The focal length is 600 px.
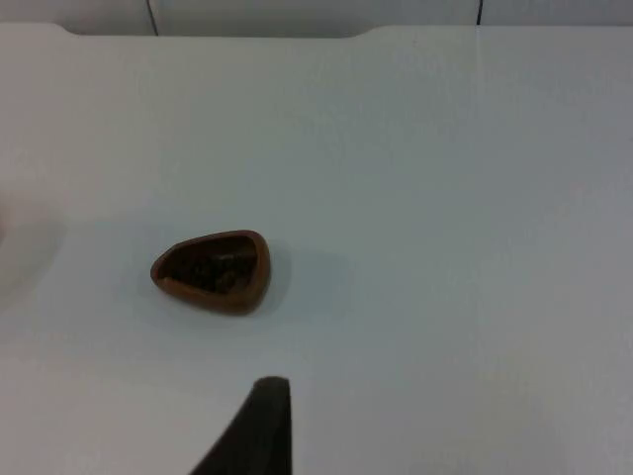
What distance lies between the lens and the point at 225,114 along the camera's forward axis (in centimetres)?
64.5

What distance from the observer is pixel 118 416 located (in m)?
0.426

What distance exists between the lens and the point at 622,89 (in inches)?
25.08

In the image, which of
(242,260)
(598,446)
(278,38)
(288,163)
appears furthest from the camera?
(278,38)

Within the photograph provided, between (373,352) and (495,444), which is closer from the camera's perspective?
(495,444)

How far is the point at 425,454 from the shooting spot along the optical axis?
0.397 m

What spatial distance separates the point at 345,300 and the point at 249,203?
0.141m

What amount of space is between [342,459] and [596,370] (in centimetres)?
19.1

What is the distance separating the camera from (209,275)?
0.495 metres

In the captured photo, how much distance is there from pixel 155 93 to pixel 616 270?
0.497 meters

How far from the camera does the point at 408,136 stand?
1.987 ft

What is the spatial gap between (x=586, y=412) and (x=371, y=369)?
0.146 m

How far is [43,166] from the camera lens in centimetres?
60.3

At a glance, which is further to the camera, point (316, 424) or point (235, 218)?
point (235, 218)

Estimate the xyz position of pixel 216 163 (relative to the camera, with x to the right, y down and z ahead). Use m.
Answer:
(-0.098, -0.090, 0.594)

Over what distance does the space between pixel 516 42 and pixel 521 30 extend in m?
0.027

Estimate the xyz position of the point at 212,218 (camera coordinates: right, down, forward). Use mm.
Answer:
(-94, -33, 546)

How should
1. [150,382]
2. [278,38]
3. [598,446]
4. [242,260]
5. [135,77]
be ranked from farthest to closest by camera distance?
1. [278,38]
2. [135,77]
3. [242,260]
4. [150,382]
5. [598,446]

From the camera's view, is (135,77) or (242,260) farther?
(135,77)

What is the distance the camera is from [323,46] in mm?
720

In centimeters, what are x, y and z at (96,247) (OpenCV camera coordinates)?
(-19.1, -0.6, 53.0)

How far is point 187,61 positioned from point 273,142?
0.188 m

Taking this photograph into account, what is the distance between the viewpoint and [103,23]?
77.6 cm
